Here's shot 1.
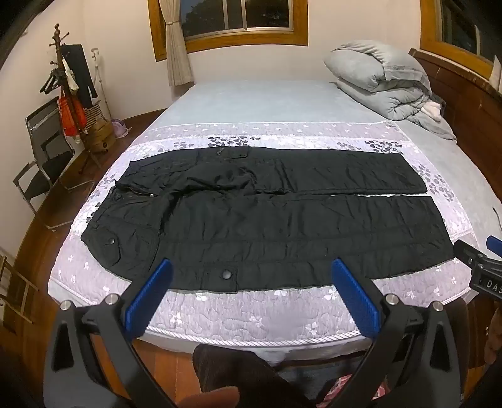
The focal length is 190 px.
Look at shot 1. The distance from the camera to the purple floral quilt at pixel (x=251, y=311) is 10.7 inches.
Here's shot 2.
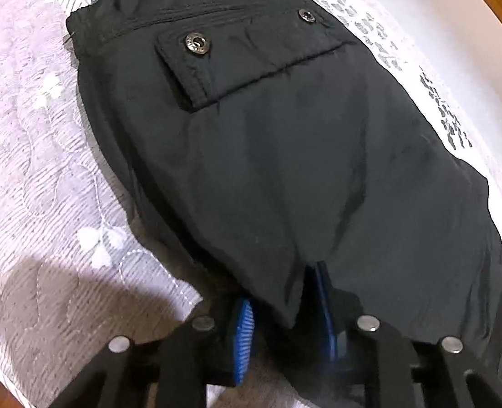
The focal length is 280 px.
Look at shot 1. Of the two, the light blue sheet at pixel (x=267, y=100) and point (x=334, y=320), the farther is the light blue sheet at pixel (x=267, y=100).
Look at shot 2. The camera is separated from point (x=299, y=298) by 4.1 inches.
